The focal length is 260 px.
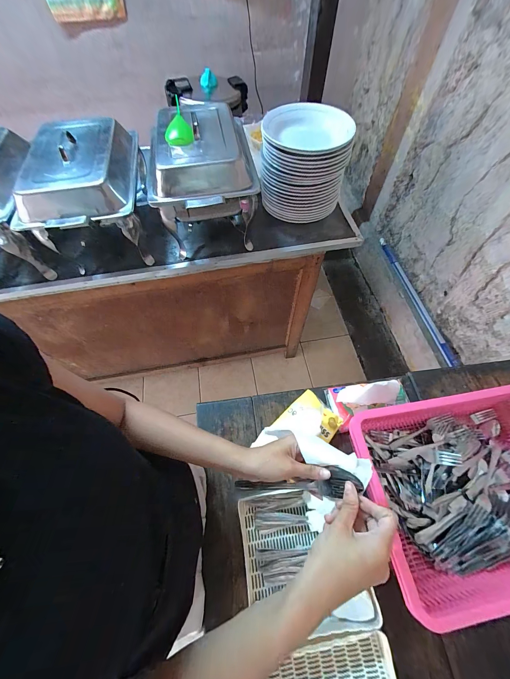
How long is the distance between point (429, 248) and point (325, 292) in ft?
1.882

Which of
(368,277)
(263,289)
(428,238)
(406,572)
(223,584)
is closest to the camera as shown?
(406,572)

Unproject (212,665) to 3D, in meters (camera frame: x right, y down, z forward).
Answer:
(-0.041, 0.309, 0.243)

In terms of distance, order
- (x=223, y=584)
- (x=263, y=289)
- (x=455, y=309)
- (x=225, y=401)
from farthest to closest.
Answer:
1. (x=455, y=309)
2. (x=263, y=289)
3. (x=225, y=401)
4. (x=223, y=584)

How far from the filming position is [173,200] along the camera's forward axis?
1.862ft

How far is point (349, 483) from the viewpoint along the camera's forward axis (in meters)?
0.294

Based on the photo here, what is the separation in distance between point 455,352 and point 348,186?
1.315 meters

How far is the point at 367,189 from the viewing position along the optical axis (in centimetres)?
164.9

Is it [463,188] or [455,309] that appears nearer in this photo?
[463,188]

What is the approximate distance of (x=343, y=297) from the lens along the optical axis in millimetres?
1733

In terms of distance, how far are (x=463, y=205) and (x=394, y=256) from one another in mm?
466

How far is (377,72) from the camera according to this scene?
1.455m

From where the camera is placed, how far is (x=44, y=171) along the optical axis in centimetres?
54.9

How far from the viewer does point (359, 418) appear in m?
0.512

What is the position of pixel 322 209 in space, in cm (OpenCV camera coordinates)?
(20.0, -38.3, 75.8)

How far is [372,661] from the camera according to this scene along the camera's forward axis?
42.4cm

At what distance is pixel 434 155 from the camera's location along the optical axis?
3.758 ft

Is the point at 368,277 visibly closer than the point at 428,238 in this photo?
No

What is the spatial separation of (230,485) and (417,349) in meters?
1.226

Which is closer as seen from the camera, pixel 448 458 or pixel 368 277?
pixel 448 458

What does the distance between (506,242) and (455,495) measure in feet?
3.053

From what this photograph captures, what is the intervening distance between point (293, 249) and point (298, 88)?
1.450 metres

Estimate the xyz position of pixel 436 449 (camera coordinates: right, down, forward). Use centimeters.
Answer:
(36.9, 22.5, 52.3)
